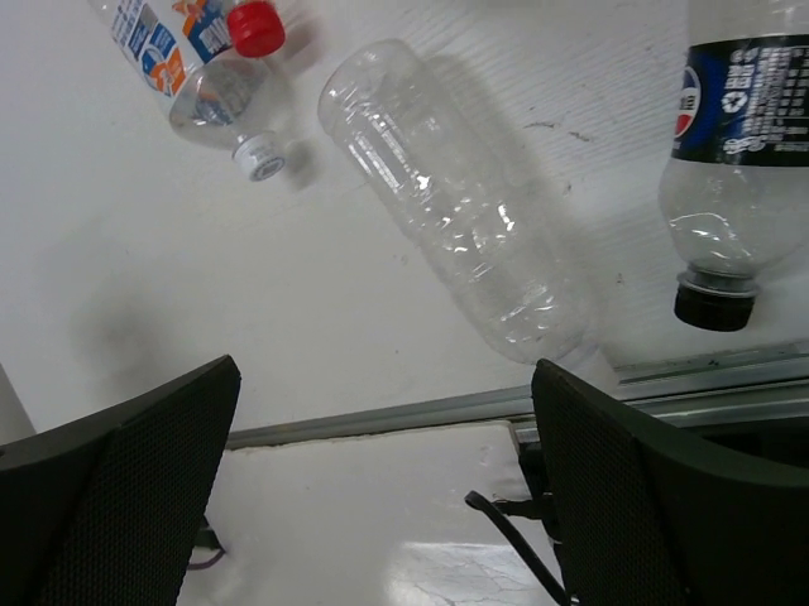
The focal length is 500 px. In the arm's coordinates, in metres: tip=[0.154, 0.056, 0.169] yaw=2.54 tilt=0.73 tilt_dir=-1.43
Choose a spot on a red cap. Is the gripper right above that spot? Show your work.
Red cap: at (254, 22)
Going straight down, the gripper lands at: (542, 250)
Gap right in the picture ≈ -0.166 m
Gap up in the picture ≈ 0.119 m
Picture right, in the arm's axes = (cos(yaw), sin(yaw)) = (cos(2.54), sin(2.54)) = (-0.824, 0.566)
Picture up, in the arm's axes = (-sin(yaw), cos(yaw)) = (-0.566, -0.824)
Move = gap right * picture right + gap up * picture up = -0.166 * (-0.824, 0.566) + 0.119 * (-0.566, -0.824) = (0.069, -0.192) m
Goal = tip + move = (0.154, 0.056) + (0.069, -0.192) = (0.223, -0.136) m
Distance to move = sqrt(0.069^2 + (-0.192)^2) = 0.204 m
Lined up (within 0.02 m)? 0.204 >= 0.02, so no
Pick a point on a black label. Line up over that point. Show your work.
Black label: at (742, 114)
Going straight down, the gripper lands at: (542, 250)
Gap right in the picture ≈ 0.079 m
Gap up in the picture ≈ 0.072 m
Picture right, in the arm's axes = (cos(yaw), sin(yaw)) = (cos(2.54), sin(2.54)) = (-0.824, 0.566)
Picture up, in the arm's axes = (-sin(yaw), cos(yaw)) = (-0.566, -0.824)
Move = gap right * picture right + gap up * picture up = 0.079 * (-0.824, 0.566) + 0.072 * (-0.566, -0.824) = (-0.106, -0.015) m
Goal = tip + move = (0.154, 0.056) + (-0.106, -0.015) = (0.048, 0.041) m
Distance to move = sqrt((-0.106)^2 + (-0.015)^2) = 0.107 m
Already lined up (within 0.02 m)? 0.107 >= 0.02, so no
